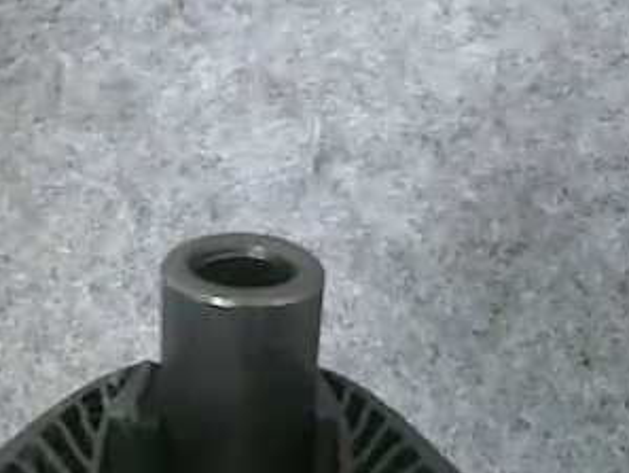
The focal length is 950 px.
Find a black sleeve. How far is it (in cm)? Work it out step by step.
Pixel: (240, 387)
Edge pixels: (157, 391), (313, 402)
Apparent size = sqrt((313 - 157)**2 + (402 - 391)**2) = 156 px
True size ~ 2.0 cm
Depth = focal length * true size / apparent size = 950 * 2.0 / 156 = 12.2 cm
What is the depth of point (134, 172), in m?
0.265
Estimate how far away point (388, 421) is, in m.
0.118
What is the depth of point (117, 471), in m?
0.117
